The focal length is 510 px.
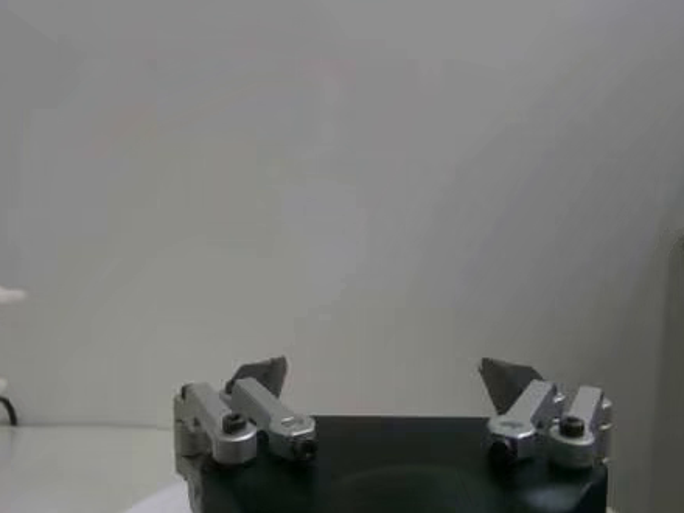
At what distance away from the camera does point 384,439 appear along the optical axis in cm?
15.4

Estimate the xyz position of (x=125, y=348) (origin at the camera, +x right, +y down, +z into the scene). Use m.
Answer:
(-0.275, 0.117, 0.658)

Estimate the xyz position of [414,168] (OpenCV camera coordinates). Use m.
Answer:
(0.094, -0.113, 0.653)

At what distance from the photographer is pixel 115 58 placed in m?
0.650

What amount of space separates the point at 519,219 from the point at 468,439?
1.803 feet

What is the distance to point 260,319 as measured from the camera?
0.659 meters

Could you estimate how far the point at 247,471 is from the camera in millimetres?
136

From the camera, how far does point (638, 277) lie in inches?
26.18

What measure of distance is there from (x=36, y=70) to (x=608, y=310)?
804 mm

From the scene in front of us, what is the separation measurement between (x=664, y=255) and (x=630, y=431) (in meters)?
0.242

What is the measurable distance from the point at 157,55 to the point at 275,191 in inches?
9.02

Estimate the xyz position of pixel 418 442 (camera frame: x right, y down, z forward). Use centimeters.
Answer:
(2.3, 5.6, 15.2)

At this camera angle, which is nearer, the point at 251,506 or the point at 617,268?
the point at 251,506

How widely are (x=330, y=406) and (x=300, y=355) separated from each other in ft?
0.252

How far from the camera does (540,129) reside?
652mm

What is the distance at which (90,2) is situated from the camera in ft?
2.124

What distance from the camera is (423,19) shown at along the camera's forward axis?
2.115 feet

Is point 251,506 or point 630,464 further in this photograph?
point 630,464

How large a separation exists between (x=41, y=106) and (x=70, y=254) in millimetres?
191

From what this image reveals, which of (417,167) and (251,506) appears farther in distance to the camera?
(417,167)

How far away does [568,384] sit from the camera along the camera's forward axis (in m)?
0.671
